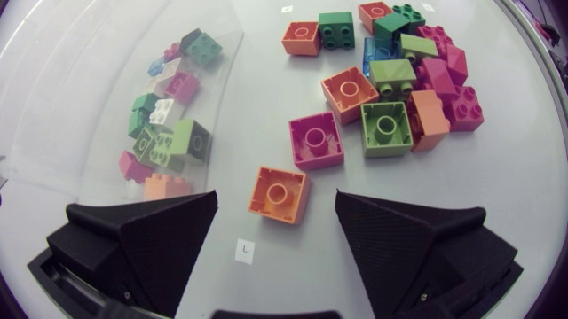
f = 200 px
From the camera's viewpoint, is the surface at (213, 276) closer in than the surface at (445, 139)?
No.
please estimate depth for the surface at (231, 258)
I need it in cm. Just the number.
13.7
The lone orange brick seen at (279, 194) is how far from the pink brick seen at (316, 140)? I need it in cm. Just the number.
4.4
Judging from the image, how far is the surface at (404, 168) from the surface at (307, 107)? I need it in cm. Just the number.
9.0
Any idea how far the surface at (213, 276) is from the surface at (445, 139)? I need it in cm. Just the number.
21.5
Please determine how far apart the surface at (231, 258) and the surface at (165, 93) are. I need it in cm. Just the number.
13.2
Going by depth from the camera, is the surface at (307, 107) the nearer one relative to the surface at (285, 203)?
No.
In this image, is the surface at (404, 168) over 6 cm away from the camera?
Yes.
